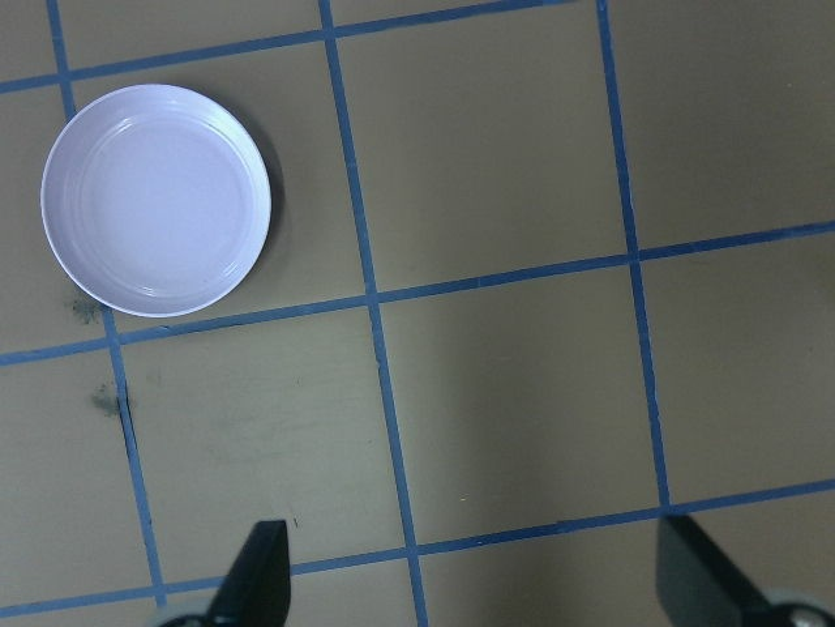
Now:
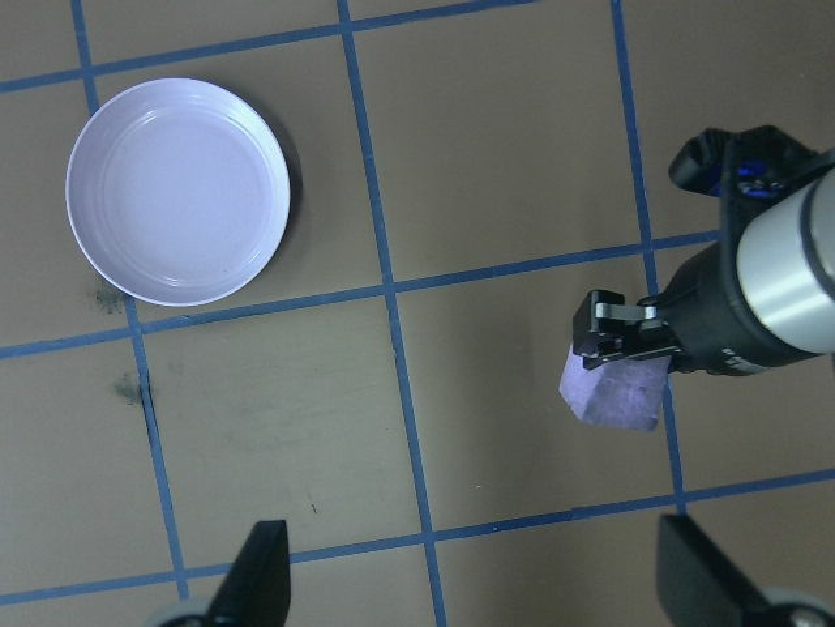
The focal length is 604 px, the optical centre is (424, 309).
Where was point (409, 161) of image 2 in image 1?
[392, 169]
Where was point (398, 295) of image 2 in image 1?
[381, 306]
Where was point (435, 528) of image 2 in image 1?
[418, 542]
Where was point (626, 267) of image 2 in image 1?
[614, 278]
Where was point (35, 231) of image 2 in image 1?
[11, 240]
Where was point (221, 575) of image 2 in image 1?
[201, 588]
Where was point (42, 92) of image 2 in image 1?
[17, 97]
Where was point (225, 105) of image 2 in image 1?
[204, 111]
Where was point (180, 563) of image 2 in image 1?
[159, 578]
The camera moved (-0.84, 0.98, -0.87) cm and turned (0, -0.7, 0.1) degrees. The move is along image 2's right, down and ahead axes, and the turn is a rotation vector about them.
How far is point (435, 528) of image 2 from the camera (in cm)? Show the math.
Match in image 1: (418, 542)
Lens distortion: small
Corrected for the turn = (418, 542) rotated by (0, 0.7, -0.1) degrees = (426, 542)
Shift in y = 542 - 528 = 14 px
Pixels from centre = 542 - 309 = 233 px
Depth = (focal length × move down - pixels from centre × move ahead) / shift = (604 × 0.98 - 233 × (-0.87)) / 14 = (591.92 - (-202.71)) / 14 = 794.63 / 14 = 56.8 cm
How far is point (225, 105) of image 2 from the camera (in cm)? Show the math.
Match in image 1: (204, 111)
Lens distortion: small
Corrected for the turn = (204, 111) rotated by (0, 0.7, -0.1) degrees = (212, 112)
Shift in x = 212 - 225 = -13 px
Pixels from centre = 212 - 424 = -212 px
Depth = (focal length × move right - pixels from centre × move ahead) / shift = (604 × (-0.84) - (-212) × (-0.87)) / (-13) = (-507.36 - 184.44) / (-13) = -691.8 / (-13) = 53.2 cm
